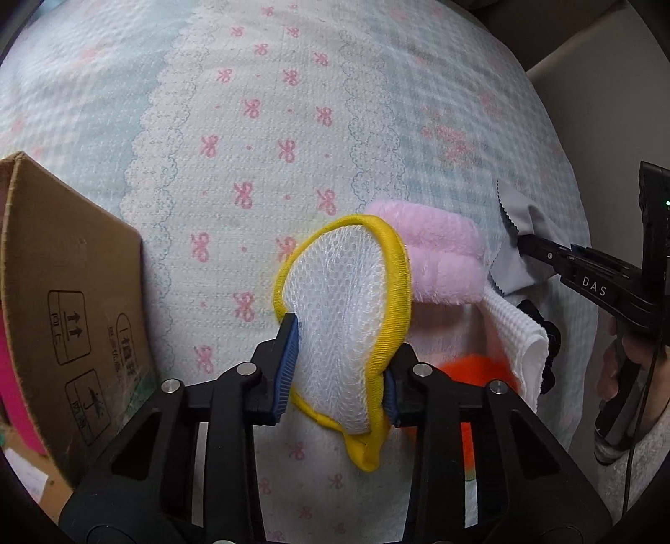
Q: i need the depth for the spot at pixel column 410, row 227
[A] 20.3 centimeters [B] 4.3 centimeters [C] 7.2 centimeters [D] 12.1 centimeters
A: D
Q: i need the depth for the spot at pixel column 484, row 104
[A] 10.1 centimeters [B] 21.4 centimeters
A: B
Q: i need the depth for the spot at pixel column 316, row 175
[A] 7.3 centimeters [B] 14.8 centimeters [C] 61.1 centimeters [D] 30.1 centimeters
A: B
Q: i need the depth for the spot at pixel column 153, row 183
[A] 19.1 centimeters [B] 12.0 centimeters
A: B
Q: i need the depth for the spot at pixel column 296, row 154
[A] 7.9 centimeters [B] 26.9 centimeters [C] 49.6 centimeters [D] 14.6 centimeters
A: D
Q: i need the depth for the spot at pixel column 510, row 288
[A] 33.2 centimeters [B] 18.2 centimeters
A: B
